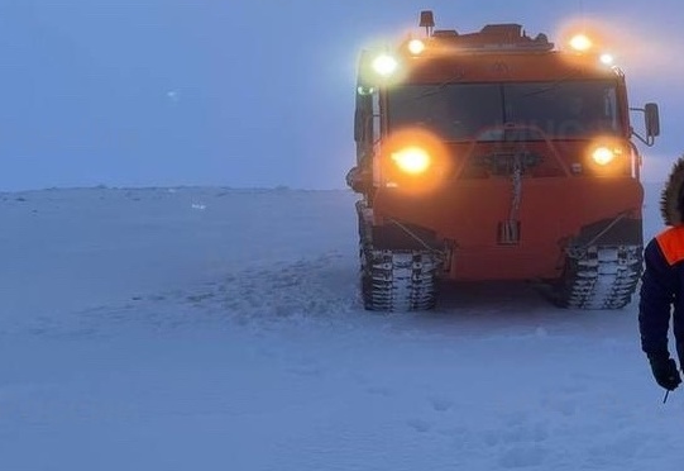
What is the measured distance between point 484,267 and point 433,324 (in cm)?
68

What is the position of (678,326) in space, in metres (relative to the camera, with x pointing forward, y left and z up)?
(4.00, -1.25, -0.33)

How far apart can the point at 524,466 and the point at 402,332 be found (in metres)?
4.13

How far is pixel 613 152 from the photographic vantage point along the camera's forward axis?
953cm

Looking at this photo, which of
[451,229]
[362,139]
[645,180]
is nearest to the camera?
[451,229]

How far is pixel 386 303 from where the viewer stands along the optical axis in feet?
32.5

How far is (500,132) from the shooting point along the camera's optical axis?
31.2 feet

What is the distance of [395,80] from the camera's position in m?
9.74

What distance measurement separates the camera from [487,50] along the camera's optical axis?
33.1 ft

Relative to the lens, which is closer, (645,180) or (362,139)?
(362,139)

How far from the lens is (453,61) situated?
971 centimetres

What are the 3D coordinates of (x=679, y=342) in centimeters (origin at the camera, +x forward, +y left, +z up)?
(404, -126, -40)

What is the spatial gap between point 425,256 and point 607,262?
63.8 inches

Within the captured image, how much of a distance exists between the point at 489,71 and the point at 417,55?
2.42 ft

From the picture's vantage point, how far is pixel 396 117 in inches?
381

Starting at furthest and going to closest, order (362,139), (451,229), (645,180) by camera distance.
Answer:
(645,180), (362,139), (451,229)

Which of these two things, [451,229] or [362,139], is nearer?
[451,229]

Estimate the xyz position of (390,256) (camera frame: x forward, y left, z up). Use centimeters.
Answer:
(945, -43, -18)

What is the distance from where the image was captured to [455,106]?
9.71 meters

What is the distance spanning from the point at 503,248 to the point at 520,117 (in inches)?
50.3

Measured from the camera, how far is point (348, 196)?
94.2 ft

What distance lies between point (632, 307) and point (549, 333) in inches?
76.5

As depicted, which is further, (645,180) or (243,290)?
(645,180)
